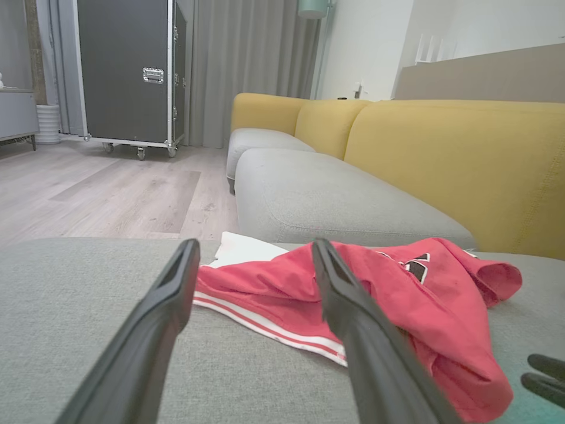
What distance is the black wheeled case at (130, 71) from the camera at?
~217 cm
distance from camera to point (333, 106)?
~196 cm
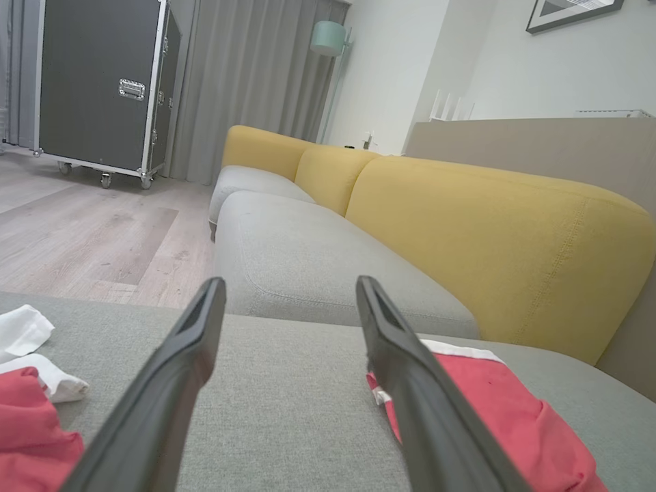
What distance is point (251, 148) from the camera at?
~268 cm
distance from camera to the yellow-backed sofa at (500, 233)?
~85 cm
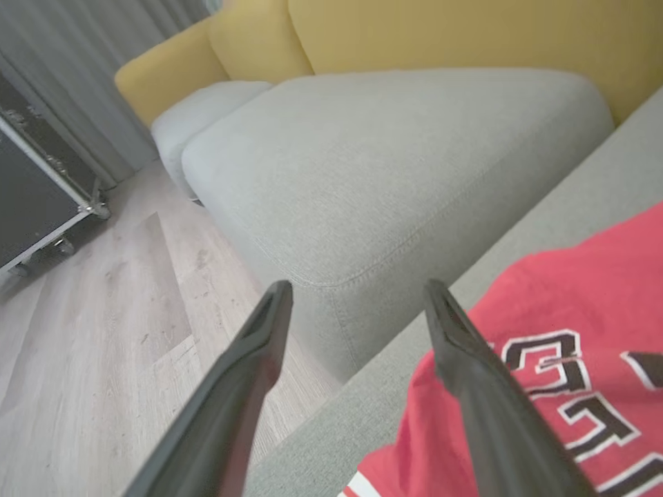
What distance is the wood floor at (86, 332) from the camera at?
~126 cm
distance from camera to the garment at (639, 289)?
~17 cm
